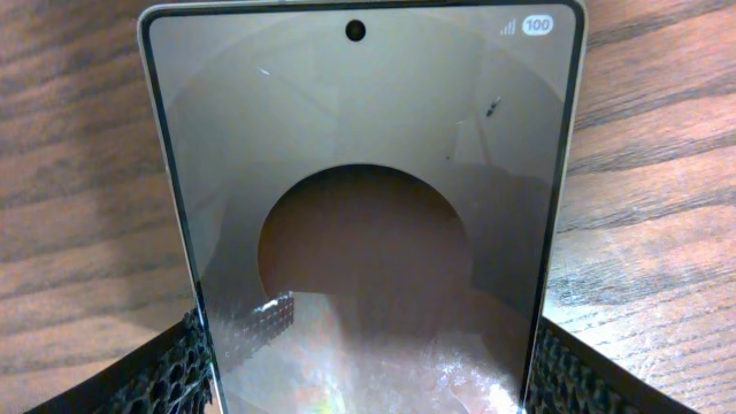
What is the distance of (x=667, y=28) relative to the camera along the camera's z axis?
69 millimetres

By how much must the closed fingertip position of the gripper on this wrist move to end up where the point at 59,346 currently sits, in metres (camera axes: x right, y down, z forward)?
(-0.081, 0.003, 0.002)

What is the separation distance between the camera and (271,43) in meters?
0.063

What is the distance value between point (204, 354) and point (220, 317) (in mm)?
13

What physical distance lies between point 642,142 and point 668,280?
0.036 metres

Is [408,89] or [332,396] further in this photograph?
[332,396]

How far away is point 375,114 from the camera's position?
6.6cm

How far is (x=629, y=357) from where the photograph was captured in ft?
0.317

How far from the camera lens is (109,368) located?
0.065m

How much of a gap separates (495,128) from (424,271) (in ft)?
0.104

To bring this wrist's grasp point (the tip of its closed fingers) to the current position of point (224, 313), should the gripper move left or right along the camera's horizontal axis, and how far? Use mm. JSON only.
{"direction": "left", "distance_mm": 31}

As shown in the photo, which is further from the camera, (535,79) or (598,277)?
(598,277)

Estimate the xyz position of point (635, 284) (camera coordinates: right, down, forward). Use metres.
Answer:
(0.064, 0.019, 0.089)

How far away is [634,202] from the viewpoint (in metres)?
0.082

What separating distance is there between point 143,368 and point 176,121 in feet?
0.152

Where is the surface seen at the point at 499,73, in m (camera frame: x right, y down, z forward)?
(0.022, -0.023, 0.064)

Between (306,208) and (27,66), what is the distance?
62mm

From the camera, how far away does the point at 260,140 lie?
6.8 cm

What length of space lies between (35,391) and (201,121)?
0.321 ft

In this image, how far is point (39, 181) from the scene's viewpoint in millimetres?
81

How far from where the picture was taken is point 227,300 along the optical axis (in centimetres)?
8.0

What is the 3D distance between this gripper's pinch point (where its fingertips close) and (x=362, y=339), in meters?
0.013

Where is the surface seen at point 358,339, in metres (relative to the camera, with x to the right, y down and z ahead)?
(-0.003, 0.029, 0.083)
